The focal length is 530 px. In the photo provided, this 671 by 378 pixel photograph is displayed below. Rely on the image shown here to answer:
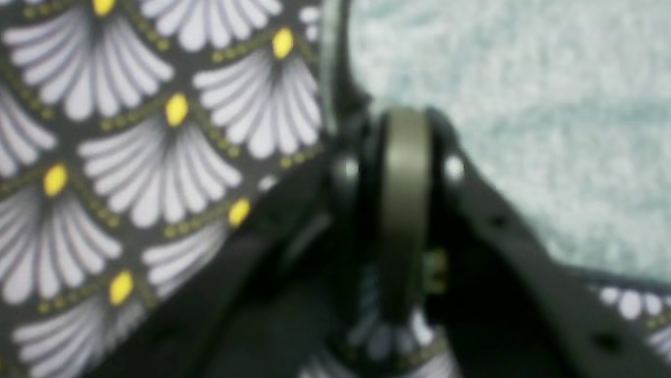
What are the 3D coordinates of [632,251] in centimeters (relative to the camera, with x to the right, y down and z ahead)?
(8.0, 1.7, 13.4)

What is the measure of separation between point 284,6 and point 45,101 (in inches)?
2.20

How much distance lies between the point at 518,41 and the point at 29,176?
0.390ft

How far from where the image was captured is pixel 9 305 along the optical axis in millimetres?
119

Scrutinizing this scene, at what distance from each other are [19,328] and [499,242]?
0.103 m

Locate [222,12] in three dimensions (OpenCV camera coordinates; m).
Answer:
(-0.025, -0.041, 0.122)

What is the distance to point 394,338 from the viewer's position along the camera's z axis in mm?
129

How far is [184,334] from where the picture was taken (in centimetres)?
6.7

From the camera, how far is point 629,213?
134 mm

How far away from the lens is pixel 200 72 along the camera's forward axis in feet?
0.400

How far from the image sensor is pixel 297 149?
125mm

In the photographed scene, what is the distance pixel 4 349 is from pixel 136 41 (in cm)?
7.2

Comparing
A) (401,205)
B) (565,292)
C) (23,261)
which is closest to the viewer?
(565,292)

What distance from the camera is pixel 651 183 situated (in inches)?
5.31

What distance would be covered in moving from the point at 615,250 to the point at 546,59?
0.054 metres

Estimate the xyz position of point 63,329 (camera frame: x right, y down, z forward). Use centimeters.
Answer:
(-5.8, 3.0, 12.0)

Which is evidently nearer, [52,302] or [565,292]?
[565,292]

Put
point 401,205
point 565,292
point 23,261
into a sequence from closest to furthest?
point 565,292 → point 401,205 → point 23,261

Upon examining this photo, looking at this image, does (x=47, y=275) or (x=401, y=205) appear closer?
(x=401, y=205)

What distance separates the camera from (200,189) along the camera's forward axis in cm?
12.3

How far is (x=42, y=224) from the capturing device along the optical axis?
0.120 metres

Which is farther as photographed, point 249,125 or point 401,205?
point 249,125

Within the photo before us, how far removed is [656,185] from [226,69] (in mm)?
115
